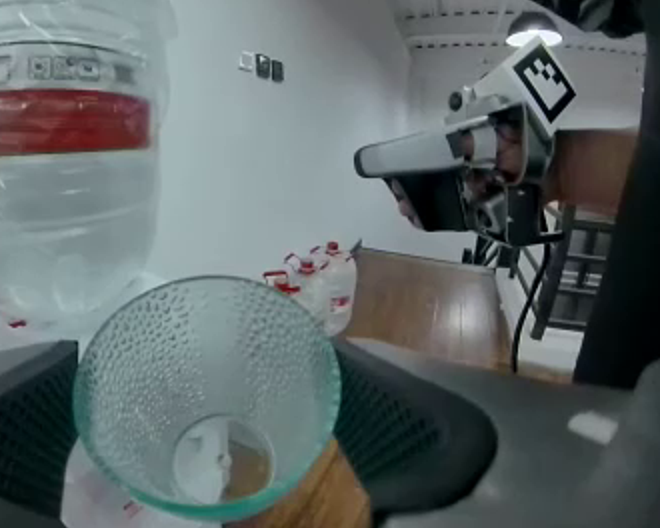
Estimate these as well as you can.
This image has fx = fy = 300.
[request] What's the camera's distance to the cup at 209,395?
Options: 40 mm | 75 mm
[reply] 75 mm
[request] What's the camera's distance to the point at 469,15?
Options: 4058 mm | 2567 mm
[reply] 4058 mm
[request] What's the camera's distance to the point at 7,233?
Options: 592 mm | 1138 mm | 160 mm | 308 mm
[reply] 160 mm
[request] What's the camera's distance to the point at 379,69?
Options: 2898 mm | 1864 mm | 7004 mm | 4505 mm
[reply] 2898 mm
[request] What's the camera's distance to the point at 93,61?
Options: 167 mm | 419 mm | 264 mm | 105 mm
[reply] 167 mm
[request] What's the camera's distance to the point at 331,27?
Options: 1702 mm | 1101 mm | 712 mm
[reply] 1702 mm
